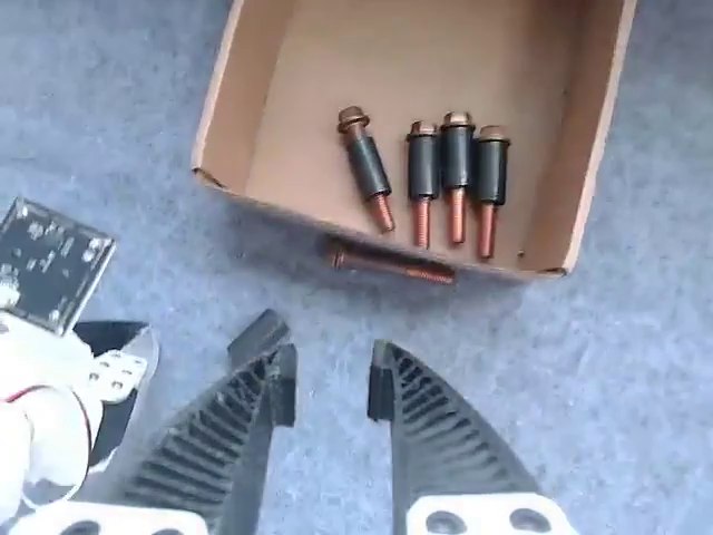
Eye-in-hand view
Distance of the cardboard box at 323,57 from camera < 70 centimeters? Yes or no? -> Yes
Estimate depth: the loose bolt at 391,264. No need to be exact. Tell me briefly. -> 30 centimeters from the camera.
whats closer to the camera the spot at 148,318 or the spot at 652,453
Tell me briefly. -> The spot at 652,453 is closest.
Looking at this photo, what's the depth of the spot at 662,81? No need to be exact. Tell me briefly. -> Somewhere near 29 centimeters.
